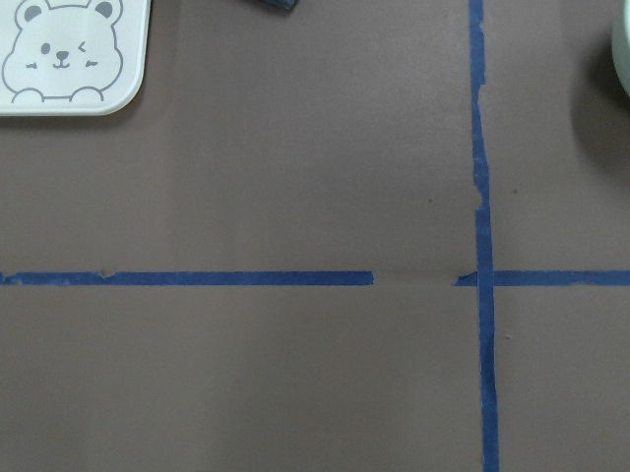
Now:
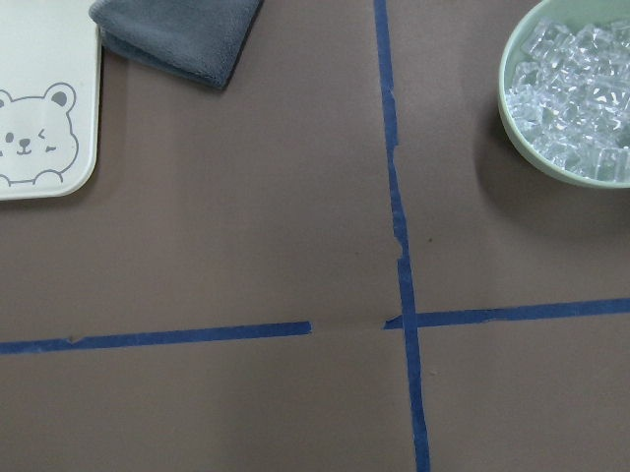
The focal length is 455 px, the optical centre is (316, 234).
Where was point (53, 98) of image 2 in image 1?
[97, 8]
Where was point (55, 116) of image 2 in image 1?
[98, 28]
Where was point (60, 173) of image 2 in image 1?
[101, 91]
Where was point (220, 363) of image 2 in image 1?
[269, 310]
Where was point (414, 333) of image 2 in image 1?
[490, 293]
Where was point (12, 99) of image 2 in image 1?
[50, 7]
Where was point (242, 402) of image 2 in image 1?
[291, 354]
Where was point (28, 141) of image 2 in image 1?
[66, 53]
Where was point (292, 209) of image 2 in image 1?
[360, 148]
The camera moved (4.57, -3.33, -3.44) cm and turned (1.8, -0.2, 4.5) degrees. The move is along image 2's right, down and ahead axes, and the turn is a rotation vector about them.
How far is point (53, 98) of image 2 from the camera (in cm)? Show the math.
In image 1: (97, 8)
Lens distortion: small
Without the rotation = (97, 8) rotated by (-1.8, 0.2, -4.5) degrees = (86, 43)
Disparity in y = 43 − 98 = -55 px
Pixels from centre = 43 − 234 = -191 px
Depth = (focal length × move down − pixels from centre × move ahead) / disparity = (455 × (-3.33) − (-191) × (-3.44)) / (-55) = (-1515.15 − 657.04) / (-55) = -2172.19 / (-55) = 39.5 cm
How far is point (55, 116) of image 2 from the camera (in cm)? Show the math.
In image 1: (98, 28)
Lens distortion: small
Without the rotation = (98, 28) rotated by (-1.8, 0.2, -4.5) degrees = (88, 63)
Disparity in y = 63 − 116 = -53 px
Pixels from centre = 63 − 234 = -171 px
Depth = (focal length × move down − pixels from centre × move ahead) / disparity = (455 × (-3.33) − (-171) × (-3.44)) / (-53) = (-1515.15 − 588.24) / (-53) = -2103.39 / (-53) = 39.7 cm
